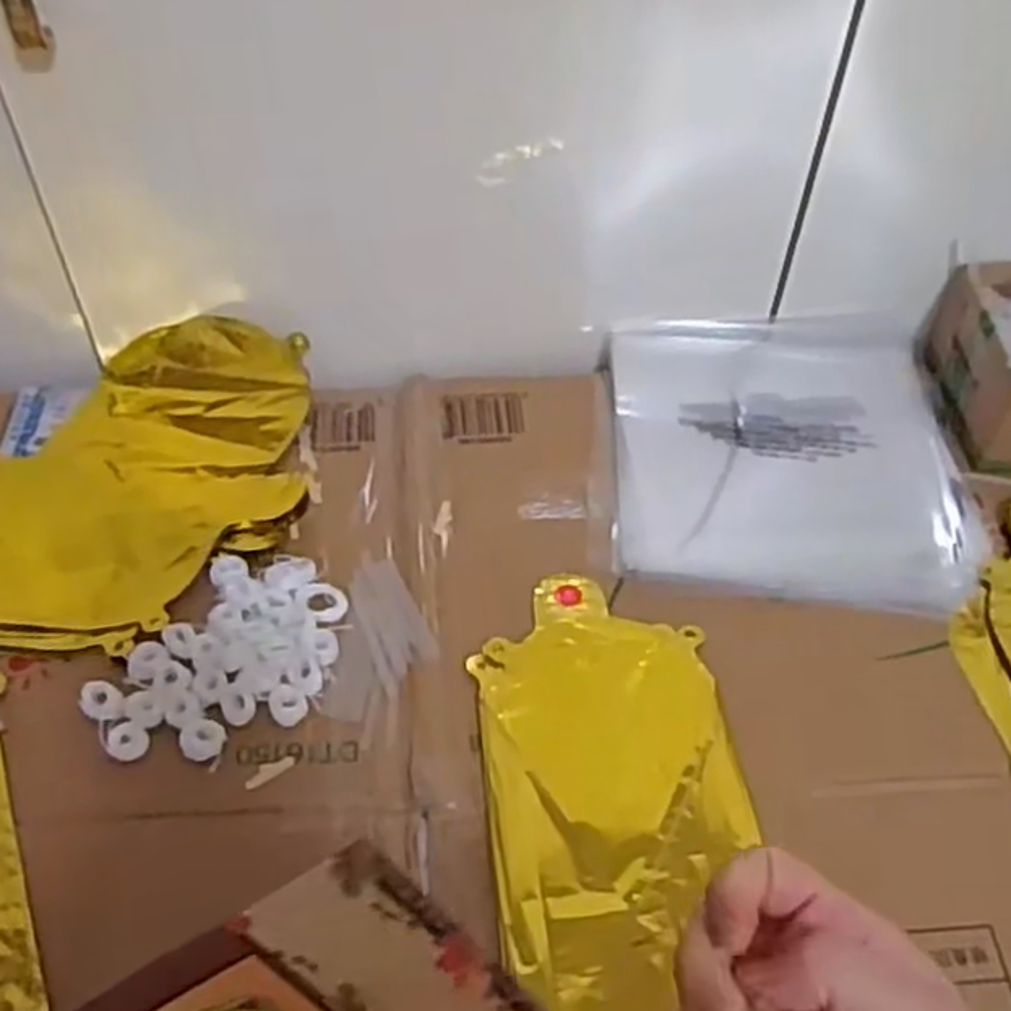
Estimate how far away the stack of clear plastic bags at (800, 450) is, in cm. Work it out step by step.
Endpoints: (615, 540), (990, 542)
Physical size: about 23.6 cm
Apparent size = sqrt((990 - 615)^2 + (542 - 540)^2) = 375 px
Focal length: about 1070 px
Depth = focal length * physical size / apparent size = 1070 * 23.6 / 375 = 67.3 cm
